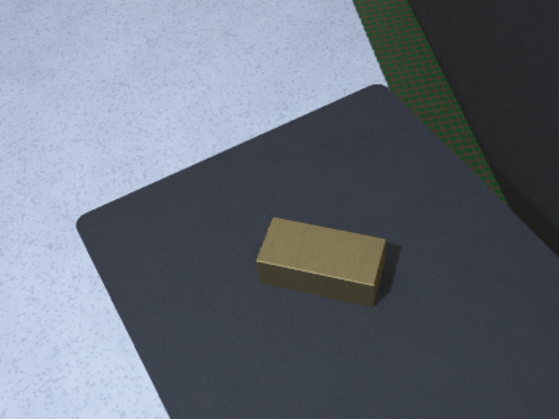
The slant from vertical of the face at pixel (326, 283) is 0°.
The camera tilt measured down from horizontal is 51°.
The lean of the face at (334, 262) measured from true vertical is 90°.
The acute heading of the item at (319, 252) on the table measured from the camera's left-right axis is 17°.
